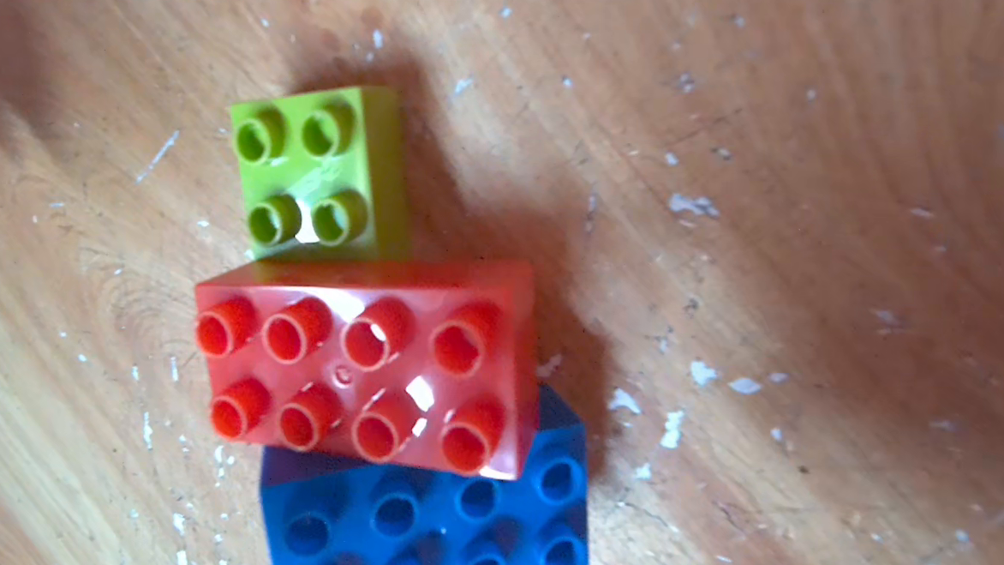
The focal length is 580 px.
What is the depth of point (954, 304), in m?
0.100
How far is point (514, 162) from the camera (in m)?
0.123
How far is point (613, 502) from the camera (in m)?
0.134
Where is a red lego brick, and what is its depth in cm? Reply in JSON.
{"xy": [362, 359], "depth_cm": 9.8}
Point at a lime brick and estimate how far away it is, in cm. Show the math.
Position in the image: (317, 145)
Opposite edges: (243, 184), (402, 171)
Size in the image = √((402 - 243)² + (184 - 171)²) = 160 px
Actual size ≈ 3.4 cm
Distance = focal length × actual size / size in the image = 580 × 3.4 / 160 = 12.3 cm
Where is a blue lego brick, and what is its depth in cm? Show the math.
Position in the image: (391, 542)
Opposite edges: (270, 547), (586, 477)
Size in the image = √((586 - 270)² + (547 - 477)²) = 324 px
Actual size ≈ 6.1 cm
Distance = focal length × actual size / size in the image = 580 × 6.1 / 324 = 10.9 cm
